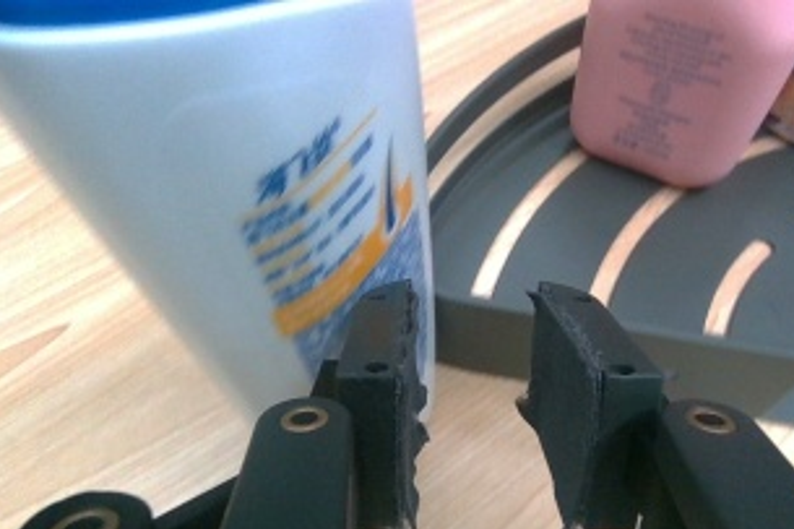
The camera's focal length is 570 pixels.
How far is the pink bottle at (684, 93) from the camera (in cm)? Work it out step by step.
Physical span ~ 6.8 cm
Edge pixels: (574, 93), (774, 93)
Span in the image = 774 - 574 = 200 px
Distance = focal length * physical span / span in the image = 570 * 6.8 / 200 = 19.4 cm
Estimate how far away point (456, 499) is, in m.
0.17
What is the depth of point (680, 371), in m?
0.16
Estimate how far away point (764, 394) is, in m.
0.16
